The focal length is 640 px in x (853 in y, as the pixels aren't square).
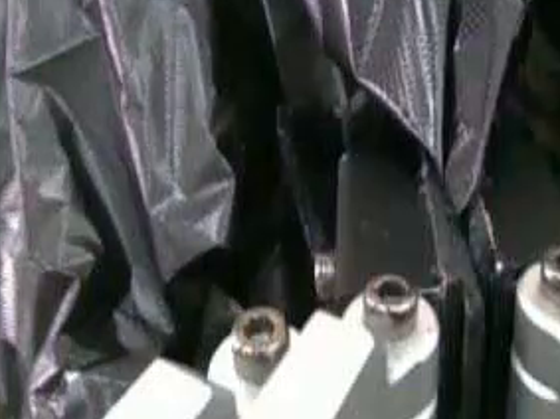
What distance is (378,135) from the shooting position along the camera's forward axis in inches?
4.78

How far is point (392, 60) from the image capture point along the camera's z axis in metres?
0.12

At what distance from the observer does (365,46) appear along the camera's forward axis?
0.381 feet

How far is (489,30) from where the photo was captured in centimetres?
11.6

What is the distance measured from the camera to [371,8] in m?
0.12

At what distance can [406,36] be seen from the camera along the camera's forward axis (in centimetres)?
11.5
